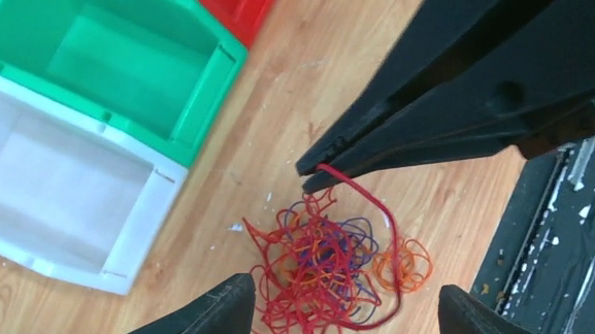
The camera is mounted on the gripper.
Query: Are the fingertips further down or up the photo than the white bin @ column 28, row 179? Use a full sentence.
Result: The fingertips are further down in the photo.
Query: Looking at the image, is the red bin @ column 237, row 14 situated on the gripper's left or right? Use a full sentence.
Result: With respect to the fingers, the red bin @ column 237, row 14 is located on the left.
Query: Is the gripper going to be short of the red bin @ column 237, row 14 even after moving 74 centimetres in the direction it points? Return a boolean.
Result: false
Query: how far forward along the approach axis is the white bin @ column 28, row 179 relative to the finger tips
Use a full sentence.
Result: Looking down the gripper's axis, the fingertips are behind the white bin @ column 28, row 179 by 21 centimetres.
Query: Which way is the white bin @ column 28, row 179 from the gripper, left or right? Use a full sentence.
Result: With respect to the fingers, the white bin @ column 28, row 179 is located on the left.
